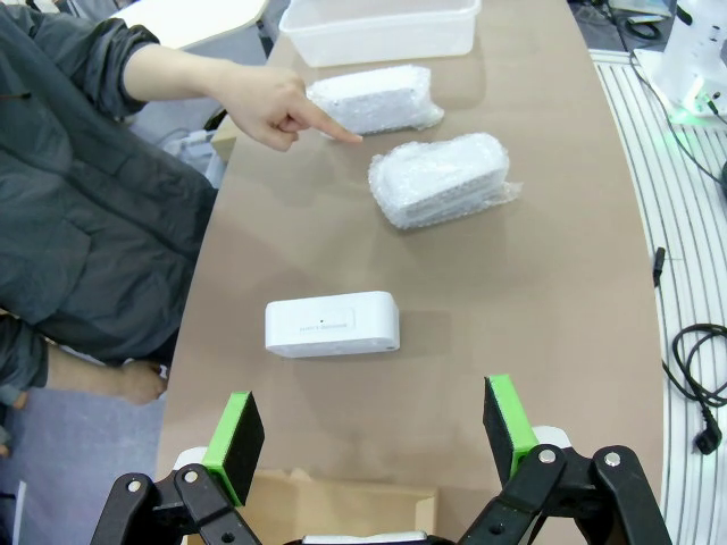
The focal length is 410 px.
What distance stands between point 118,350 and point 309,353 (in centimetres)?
38.1

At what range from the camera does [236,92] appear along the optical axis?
1.303 feet

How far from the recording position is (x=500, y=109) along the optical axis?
546 millimetres

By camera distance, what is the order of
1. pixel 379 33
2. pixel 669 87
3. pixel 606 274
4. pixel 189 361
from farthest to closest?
pixel 669 87
pixel 379 33
pixel 189 361
pixel 606 274

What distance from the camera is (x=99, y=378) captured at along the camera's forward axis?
577 millimetres

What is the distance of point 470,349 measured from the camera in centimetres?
42.8

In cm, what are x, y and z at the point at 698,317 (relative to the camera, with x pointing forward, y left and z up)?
(48.8, -50.8, -5.8)

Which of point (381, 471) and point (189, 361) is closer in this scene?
point (381, 471)

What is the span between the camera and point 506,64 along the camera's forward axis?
1.909ft

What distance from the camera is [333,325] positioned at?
396mm

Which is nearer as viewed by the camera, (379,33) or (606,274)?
(606,274)

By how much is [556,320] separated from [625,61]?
0.71 m

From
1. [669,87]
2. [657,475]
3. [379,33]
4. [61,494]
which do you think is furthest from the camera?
[61,494]

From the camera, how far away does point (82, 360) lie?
1.828 feet

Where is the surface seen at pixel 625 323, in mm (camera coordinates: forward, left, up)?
(397, -287, -48)

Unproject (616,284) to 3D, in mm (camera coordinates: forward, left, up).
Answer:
(415, -285, -6)

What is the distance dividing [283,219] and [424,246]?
0.643ft

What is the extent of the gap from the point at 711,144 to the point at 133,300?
1090mm

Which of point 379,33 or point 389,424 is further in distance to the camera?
point 379,33

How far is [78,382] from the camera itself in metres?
0.54

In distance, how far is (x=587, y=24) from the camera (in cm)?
178.8

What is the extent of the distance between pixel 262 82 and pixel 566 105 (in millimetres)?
429

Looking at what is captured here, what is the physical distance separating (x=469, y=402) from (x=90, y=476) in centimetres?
188.7
